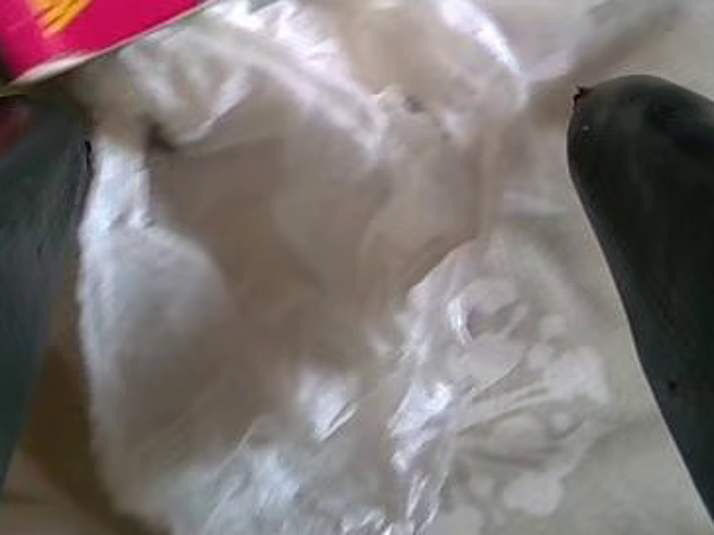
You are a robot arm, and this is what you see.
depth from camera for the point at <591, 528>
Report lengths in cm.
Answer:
approximately 15.0 cm
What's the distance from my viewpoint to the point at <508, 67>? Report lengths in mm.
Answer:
approximately 112 mm
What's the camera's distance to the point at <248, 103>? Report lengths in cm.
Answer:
approximately 9.3 cm
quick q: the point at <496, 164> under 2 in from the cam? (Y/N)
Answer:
N
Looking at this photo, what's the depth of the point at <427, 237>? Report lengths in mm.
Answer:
approximately 111 mm
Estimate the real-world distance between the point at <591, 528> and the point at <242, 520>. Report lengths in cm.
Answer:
approximately 7.1 cm
